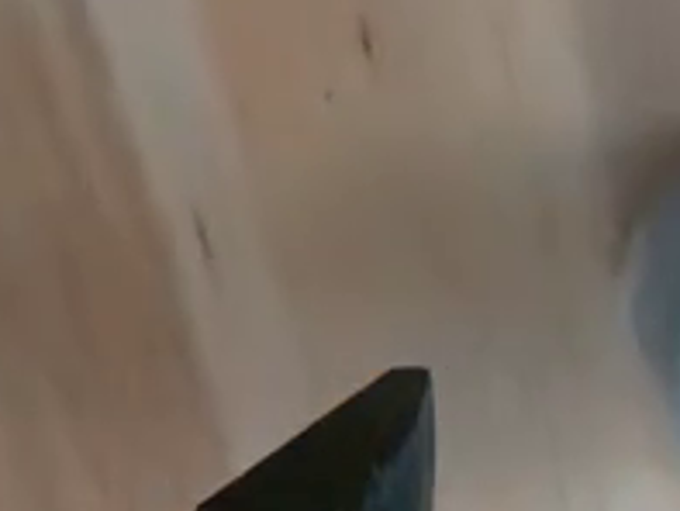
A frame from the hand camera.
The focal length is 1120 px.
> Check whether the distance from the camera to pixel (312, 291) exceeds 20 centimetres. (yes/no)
No.
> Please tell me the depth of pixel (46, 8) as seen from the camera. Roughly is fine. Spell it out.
Fourteen centimetres.
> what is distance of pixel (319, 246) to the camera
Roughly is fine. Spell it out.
Fifteen centimetres.
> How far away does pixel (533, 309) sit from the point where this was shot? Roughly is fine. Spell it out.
Fifteen centimetres.
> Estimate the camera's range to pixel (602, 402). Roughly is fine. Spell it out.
Sixteen centimetres.
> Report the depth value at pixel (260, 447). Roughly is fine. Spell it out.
Sixteen centimetres.
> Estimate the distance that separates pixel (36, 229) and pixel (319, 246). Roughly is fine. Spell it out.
Four centimetres.
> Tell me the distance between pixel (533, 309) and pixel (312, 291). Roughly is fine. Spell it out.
Three centimetres.
